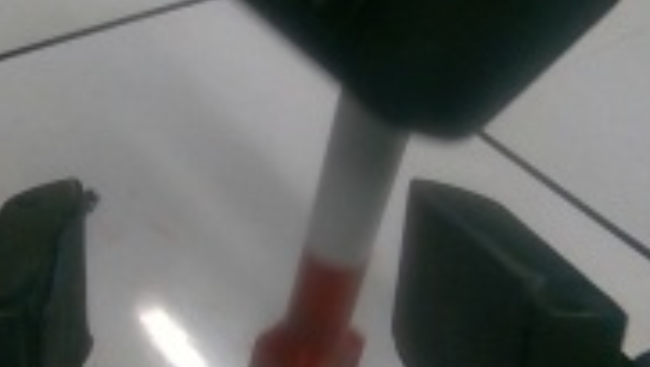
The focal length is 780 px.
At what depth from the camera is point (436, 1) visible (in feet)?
0.25

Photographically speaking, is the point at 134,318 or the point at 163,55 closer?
the point at 134,318

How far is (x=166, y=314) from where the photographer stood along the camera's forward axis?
193 millimetres

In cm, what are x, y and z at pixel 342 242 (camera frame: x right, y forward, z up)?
(0.2, 10.2, -0.8)

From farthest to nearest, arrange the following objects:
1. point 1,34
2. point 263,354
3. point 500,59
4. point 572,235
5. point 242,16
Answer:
point 242,16
point 1,34
point 572,235
point 263,354
point 500,59

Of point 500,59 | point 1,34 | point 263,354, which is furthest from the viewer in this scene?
point 1,34

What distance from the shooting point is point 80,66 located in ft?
0.86

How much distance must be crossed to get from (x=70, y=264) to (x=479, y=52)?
0.165ft

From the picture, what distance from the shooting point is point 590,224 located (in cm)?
25.5

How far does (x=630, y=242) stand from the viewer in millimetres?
253

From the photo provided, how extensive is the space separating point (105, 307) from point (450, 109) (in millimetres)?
135

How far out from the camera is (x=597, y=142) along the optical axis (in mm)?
295

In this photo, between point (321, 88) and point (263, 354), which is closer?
point (263, 354)

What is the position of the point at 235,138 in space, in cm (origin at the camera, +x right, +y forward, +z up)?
(-2.9, 25.1, 1.4)

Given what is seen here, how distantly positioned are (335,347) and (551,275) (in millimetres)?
51

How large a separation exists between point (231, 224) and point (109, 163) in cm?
4.3

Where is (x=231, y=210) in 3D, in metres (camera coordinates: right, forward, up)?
(-0.027, 0.226, -0.008)

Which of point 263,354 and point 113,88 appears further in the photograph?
point 113,88

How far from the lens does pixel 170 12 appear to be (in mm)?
301

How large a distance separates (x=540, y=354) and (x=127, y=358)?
0.13 metres

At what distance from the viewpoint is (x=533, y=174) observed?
269mm

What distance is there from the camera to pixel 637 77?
33.3 centimetres

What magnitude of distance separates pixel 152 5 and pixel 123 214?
4.79 inches
